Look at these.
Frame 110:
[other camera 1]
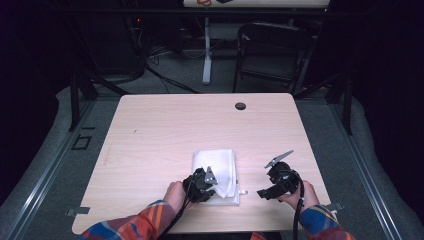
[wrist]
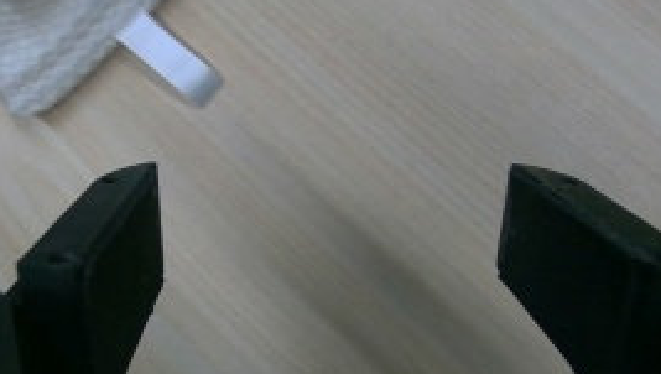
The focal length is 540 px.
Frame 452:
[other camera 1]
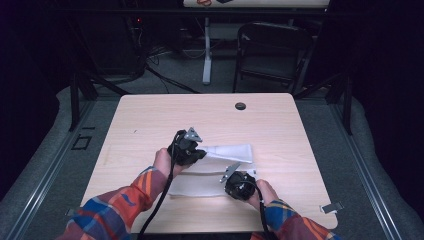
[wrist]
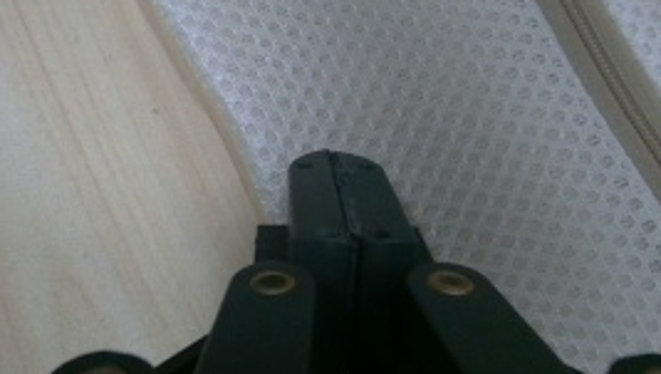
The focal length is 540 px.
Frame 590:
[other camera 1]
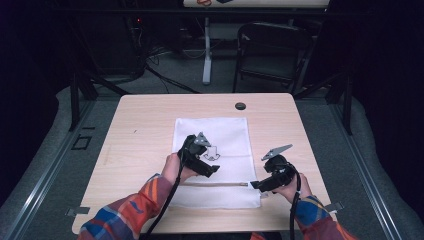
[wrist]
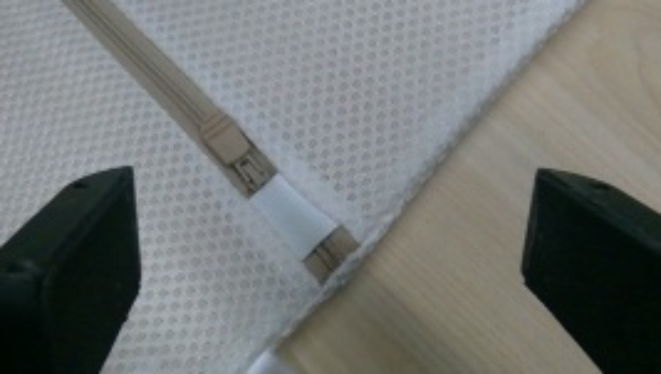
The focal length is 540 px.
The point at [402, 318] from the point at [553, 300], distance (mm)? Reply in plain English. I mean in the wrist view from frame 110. The point at [402, 318] and the point at [553, 300] sit about 58 mm from each other.
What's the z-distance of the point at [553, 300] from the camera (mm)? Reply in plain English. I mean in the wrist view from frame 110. Measured from the camera, the point at [553, 300] is 89 mm away.
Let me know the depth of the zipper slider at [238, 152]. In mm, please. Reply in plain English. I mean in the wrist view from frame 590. The camera's distance to the zipper slider at [238, 152] comes out to 167 mm.
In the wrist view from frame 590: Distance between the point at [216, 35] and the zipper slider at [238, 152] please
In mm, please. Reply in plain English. The straight-line distance between the point at [216, 35] and the zipper slider at [238, 152] is 42 mm.
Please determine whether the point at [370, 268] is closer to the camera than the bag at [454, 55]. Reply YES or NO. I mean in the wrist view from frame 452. YES.
